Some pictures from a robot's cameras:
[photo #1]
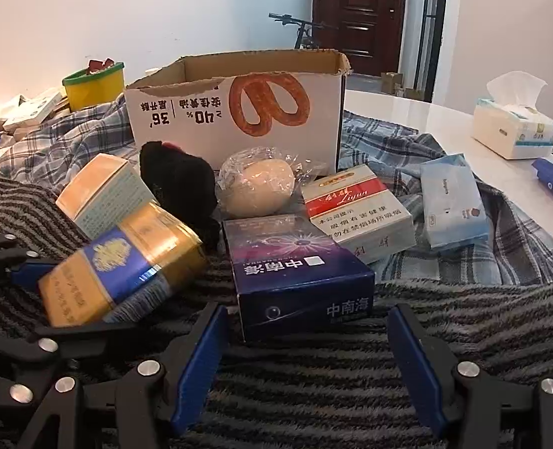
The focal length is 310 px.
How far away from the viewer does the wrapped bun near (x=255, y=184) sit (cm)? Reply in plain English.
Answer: The depth is 21.5 cm.
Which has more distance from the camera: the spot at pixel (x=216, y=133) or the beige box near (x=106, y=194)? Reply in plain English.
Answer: The spot at pixel (x=216, y=133) is further.
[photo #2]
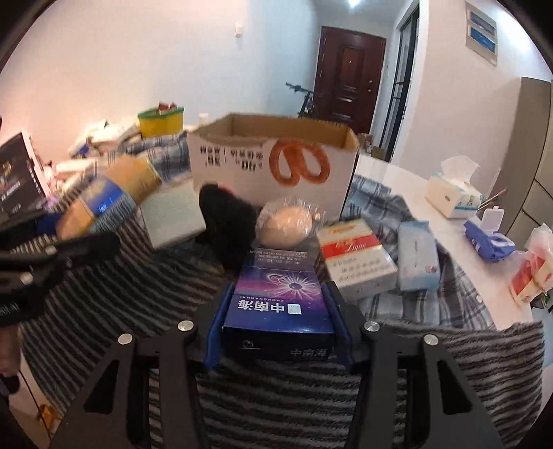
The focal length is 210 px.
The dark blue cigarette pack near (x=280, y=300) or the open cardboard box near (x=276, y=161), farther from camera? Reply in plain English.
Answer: I'd go with the open cardboard box.
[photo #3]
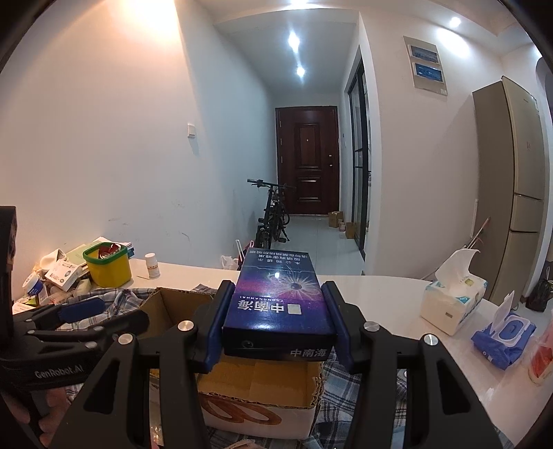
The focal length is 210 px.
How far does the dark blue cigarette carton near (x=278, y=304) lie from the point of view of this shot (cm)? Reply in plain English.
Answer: That's 10.1 cm.
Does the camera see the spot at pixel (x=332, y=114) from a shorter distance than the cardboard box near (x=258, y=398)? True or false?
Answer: False.
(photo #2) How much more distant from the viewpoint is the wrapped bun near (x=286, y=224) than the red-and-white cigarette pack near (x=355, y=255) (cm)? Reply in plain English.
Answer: Looks like 2.8 cm.
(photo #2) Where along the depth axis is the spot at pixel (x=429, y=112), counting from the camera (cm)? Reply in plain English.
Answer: 103.7 cm, roughly.
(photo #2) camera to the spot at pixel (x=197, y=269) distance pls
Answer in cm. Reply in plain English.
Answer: The spot at pixel (x=197, y=269) sits about 17.8 cm away.
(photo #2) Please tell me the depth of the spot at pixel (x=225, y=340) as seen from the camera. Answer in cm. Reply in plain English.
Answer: That's 8.3 cm.
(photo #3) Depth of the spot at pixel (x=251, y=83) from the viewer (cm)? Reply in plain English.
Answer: About 228.2 cm from the camera.
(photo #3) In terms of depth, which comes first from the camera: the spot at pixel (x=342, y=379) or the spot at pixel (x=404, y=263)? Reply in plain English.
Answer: The spot at pixel (x=342, y=379) is nearer.
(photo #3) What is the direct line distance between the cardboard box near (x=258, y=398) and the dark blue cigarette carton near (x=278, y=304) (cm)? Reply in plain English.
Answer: Roughly 17.1 cm in a straight line.
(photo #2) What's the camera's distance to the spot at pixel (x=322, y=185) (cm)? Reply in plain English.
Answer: I'd say 23.2 cm.
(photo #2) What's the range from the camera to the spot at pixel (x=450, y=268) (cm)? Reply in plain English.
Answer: It's about 17.0 cm away.
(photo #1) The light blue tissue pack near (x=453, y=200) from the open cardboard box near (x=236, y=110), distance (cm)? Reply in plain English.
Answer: roughly 18.6 cm
